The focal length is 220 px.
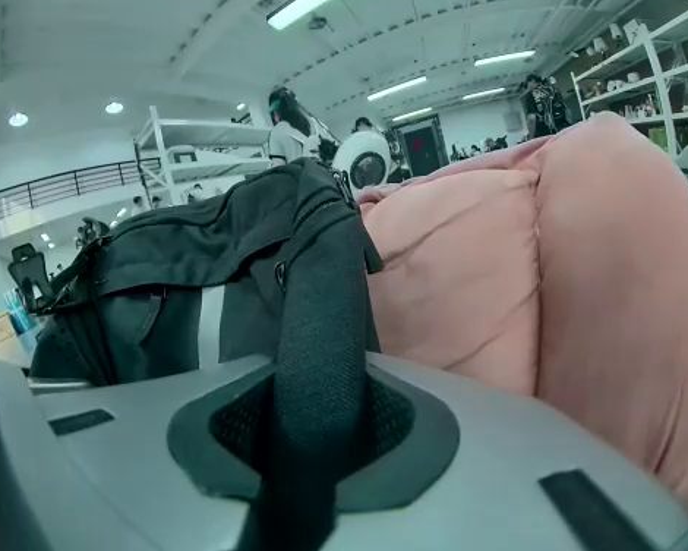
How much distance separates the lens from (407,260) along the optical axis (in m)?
0.22

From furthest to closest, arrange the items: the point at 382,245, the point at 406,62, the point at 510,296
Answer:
the point at 406,62
the point at 382,245
the point at 510,296

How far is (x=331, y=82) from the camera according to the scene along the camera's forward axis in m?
3.21

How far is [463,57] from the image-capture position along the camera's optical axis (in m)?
2.90

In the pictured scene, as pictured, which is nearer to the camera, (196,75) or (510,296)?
(510,296)

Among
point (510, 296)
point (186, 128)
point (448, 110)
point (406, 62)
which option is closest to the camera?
point (510, 296)

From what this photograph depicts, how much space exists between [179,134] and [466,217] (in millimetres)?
2511

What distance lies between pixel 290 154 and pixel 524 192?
1143 millimetres

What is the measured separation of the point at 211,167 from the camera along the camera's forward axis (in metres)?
1.83

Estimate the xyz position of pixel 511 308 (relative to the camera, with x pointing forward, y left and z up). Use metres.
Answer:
(0.174, -0.147, -0.032)

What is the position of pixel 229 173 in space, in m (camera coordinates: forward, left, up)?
(2.323, 1.417, 1.240)

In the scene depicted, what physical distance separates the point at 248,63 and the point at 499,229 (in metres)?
3.62

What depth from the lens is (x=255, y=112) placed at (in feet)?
9.25

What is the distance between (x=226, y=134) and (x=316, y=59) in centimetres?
193.5

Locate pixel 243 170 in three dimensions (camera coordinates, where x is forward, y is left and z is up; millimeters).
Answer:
(2476, 1295, 1343)

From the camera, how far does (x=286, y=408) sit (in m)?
0.09

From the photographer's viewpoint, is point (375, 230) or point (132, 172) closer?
point (375, 230)

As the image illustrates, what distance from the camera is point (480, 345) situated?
0.584ft

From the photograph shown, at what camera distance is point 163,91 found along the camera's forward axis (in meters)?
1.58

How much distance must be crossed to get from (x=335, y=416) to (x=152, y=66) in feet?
11.27

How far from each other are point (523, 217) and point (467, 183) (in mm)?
66

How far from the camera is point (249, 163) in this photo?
2.22m
